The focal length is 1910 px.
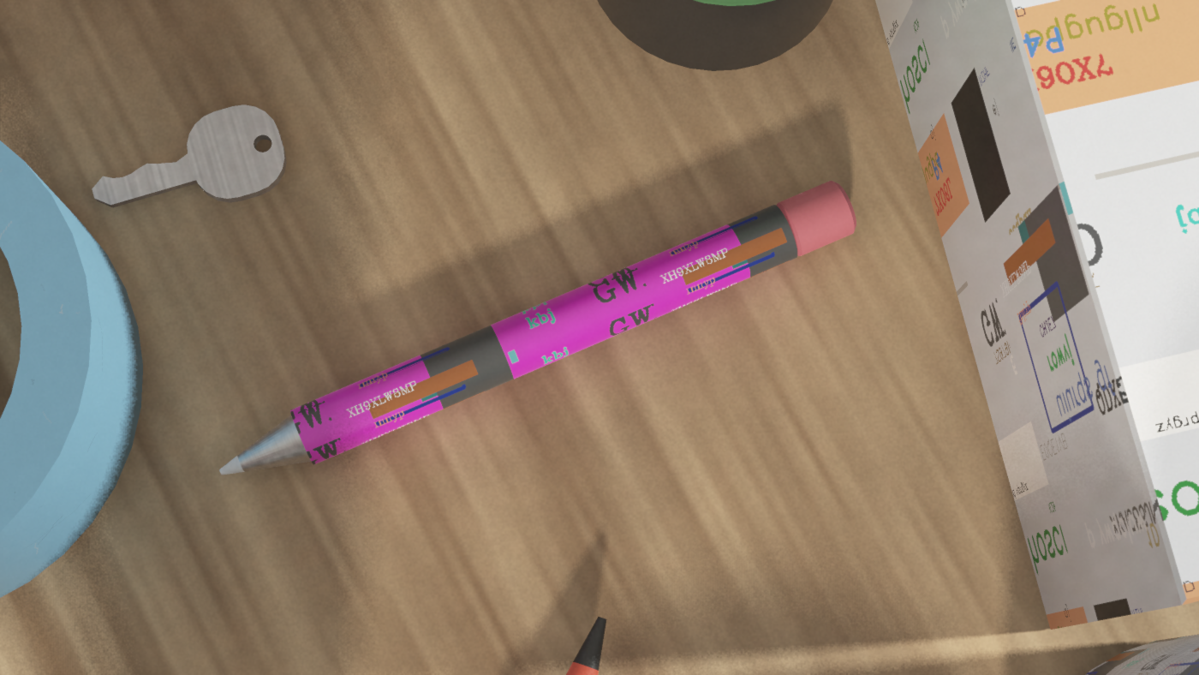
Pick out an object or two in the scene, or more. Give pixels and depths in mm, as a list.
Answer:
- key (211,162): 420 mm

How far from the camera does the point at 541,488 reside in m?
0.41

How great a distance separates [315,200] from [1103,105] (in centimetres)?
17.4

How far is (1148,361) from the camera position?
0.33 m

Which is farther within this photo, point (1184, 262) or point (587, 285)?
point (587, 285)

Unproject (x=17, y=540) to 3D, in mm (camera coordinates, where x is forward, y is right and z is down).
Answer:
(372, -113, 40)

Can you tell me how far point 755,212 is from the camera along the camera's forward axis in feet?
1.36

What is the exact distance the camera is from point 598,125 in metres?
0.43

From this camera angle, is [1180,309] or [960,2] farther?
[960,2]

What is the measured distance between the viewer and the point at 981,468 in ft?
1.36

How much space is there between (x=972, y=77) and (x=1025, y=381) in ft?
0.20

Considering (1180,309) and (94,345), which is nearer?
(1180,309)

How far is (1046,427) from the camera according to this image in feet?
1.24

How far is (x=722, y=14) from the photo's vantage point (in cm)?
39.7

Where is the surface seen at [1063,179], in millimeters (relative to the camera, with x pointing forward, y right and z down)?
(336, 82, -28)

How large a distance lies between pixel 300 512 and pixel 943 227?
0.503ft

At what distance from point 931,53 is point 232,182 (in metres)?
0.15

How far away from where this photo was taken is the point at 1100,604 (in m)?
0.37
